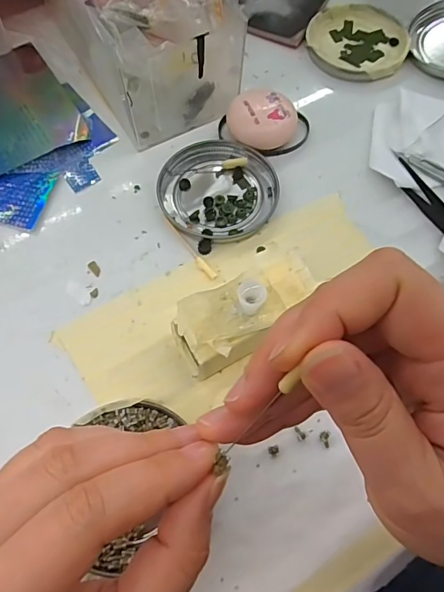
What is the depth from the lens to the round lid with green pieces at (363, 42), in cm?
36.5
